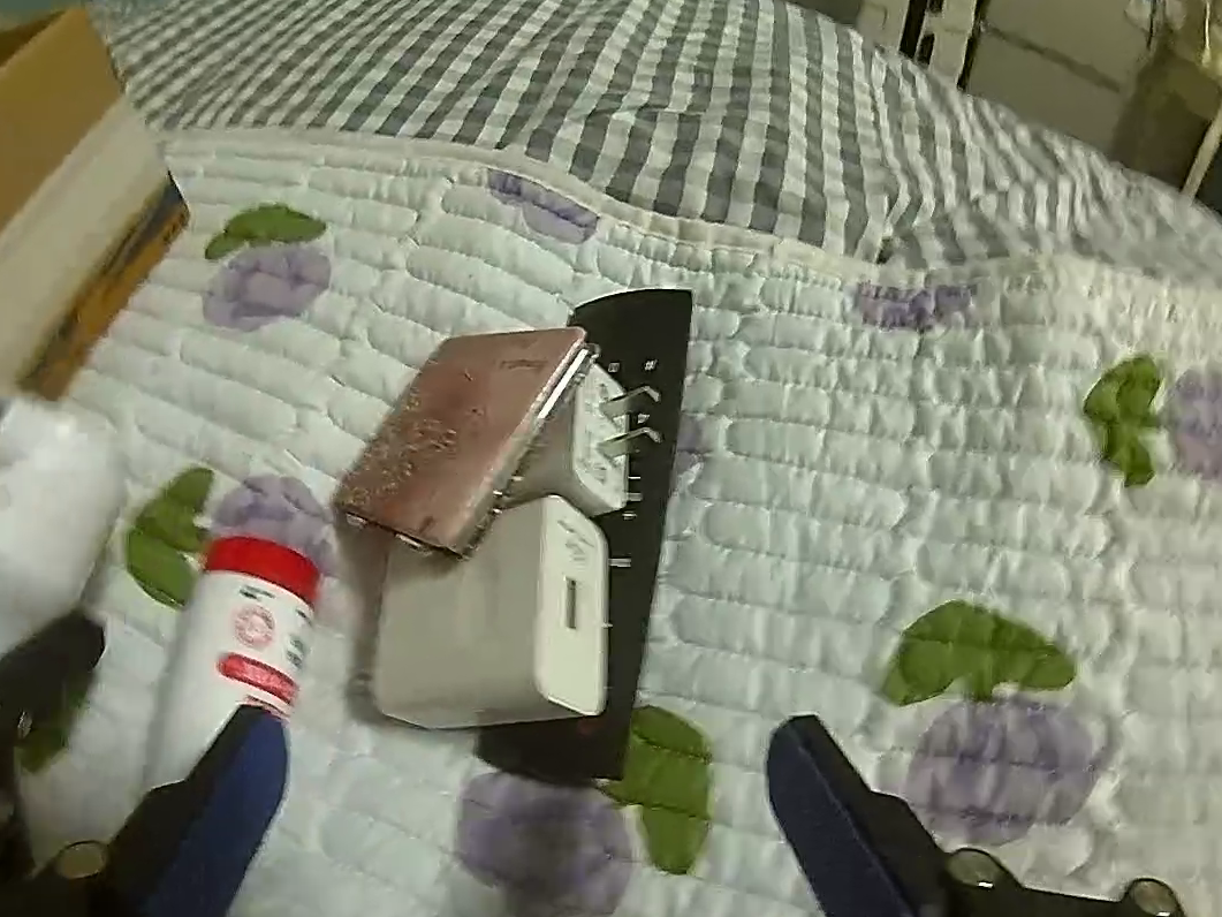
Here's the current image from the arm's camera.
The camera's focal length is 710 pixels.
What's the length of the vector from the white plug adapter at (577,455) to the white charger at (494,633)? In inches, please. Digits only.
1.9

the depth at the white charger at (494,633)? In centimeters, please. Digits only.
15.8

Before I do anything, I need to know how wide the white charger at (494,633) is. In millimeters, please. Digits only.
57

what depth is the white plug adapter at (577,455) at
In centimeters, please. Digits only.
17.2

